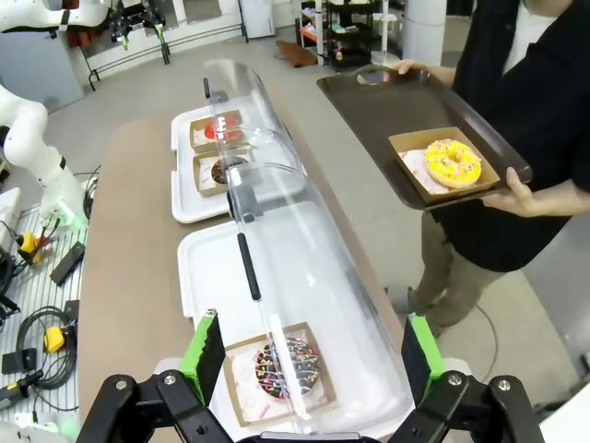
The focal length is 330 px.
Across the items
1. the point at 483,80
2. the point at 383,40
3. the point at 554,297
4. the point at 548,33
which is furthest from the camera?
the point at 383,40

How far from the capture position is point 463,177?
45.2 centimetres

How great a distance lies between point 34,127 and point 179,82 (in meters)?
2.783

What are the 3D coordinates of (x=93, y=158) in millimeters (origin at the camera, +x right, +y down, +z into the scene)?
(-1739, -608, 2456)

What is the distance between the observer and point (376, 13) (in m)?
2.736

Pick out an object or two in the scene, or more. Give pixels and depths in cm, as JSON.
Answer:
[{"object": "sprinkled donut", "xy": [305, 364], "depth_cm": 45.6}]

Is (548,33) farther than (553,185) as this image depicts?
No

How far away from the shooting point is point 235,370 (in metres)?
0.486

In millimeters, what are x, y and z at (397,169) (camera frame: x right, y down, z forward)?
(154, -91, 486)

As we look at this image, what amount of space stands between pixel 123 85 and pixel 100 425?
422.3cm

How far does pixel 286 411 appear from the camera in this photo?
0.442m

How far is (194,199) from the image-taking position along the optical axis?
734 millimetres

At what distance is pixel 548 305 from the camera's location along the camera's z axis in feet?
4.402

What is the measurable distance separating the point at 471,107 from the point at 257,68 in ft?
9.984

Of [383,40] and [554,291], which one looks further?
[383,40]

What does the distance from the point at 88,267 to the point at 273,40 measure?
3.873 meters

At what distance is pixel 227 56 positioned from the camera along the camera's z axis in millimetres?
3462

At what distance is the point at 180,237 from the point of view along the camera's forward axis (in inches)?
26.63
